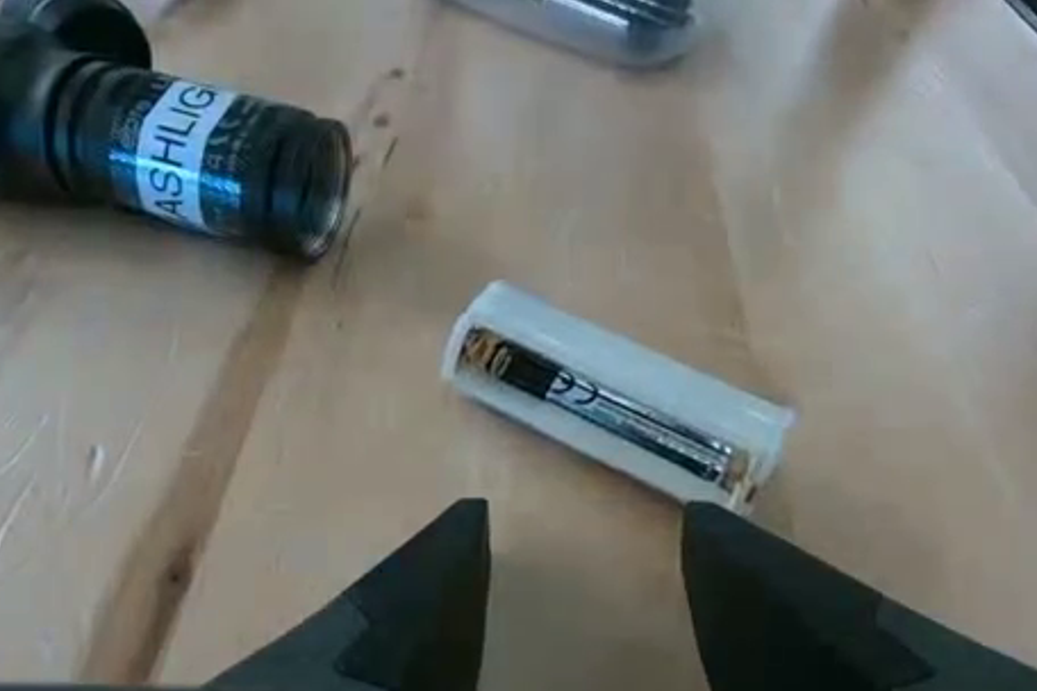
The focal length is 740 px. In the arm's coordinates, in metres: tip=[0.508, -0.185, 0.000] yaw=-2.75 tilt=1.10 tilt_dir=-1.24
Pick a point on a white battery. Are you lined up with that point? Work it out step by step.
White battery: pixel (619, 417)
Spot straight below the gripper: (577, 552)
Gap right in the picture ≈ 0.005 m
Gap up in the picture ≈ 0.016 m
Picture right, in the arm's axes = (cos(yaw), sin(yaw)) = (cos(-2.75), sin(-2.75)) = (-0.924, -0.382)
Picture up, in the arm's axes = (-sin(yaw), cos(yaw)) = (0.382, -0.924)
Move = gap right · picture right + gap up · picture up = 0.005 · (-0.924, -0.382) + 0.016 · (0.382, -0.924) = (0.001, -0.017) m
Target = tip + move = (0.508, -0.185) + (0.001, -0.017) = (0.509, -0.202) m
Distance to move = √(0.001² + (-0.017)²) = 0.017 m
Lined up (within 0.02 m)? 0.017 < 0.02, so yes
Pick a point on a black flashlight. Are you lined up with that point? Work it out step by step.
Black flashlight: pixel (80, 123)
Spot straight below the gripper: (577, 552)
Gap right in the picture ≈ -0.093 m
Gap up in the picture ≈ 0.068 m
Picture right, in the arm's axes = (cos(yaw), sin(yaw)) = (cos(-2.75), sin(-2.75)) = (-0.924, -0.382)
Picture up, in the arm's axes = (-sin(yaw), cos(yaw)) = (0.382, -0.924)
Move = gap right · picture right + gap up · picture up = -0.093 · (-0.924, -0.382) + 0.068 · (0.382, -0.924) = (0.112, -0.027) m
Target = tip + move = (0.508, -0.185) + (0.112, -0.027) = (0.620, -0.212) m
Distance to move = √(0.112² + (-0.027)²) = 0.115 m
Lined up (within 0.02 m)? 0.115 ≥ 0.02, so no
